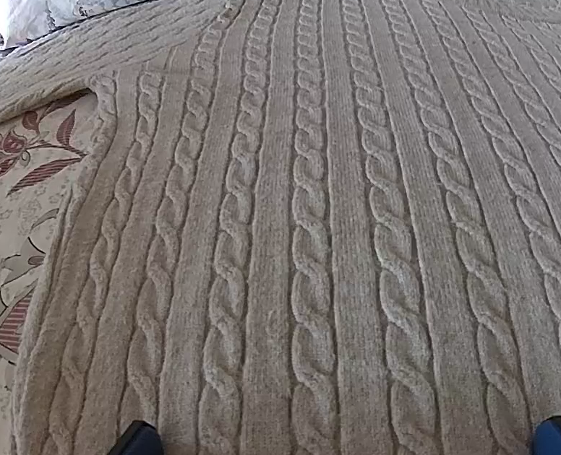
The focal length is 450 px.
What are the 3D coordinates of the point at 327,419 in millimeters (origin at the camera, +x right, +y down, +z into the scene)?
(11, 48, 104)

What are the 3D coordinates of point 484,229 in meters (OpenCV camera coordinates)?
(0.068, -0.001, 0.138)

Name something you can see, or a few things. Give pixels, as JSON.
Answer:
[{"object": "grey cable-knit sweater", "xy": [353, 267]}]

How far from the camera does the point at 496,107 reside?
189 mm

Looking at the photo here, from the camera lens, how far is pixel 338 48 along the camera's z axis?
0.241 metres

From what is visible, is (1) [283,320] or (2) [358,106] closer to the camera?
(1) [283,320]

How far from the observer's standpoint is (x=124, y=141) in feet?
0.663

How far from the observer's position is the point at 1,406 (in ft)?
0.411

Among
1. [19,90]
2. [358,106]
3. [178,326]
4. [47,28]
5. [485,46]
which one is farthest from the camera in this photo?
[47,28]

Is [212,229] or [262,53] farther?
[262,53]

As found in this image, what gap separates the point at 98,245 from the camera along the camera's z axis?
0.157 meters

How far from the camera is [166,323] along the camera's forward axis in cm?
13.1

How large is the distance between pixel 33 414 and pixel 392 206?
0.136 metres

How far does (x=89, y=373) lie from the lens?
0.122m

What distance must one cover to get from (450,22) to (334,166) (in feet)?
0.572

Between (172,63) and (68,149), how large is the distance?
0.259 ft

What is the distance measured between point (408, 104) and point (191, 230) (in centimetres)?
11.2

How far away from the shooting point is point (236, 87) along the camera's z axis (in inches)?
8.61
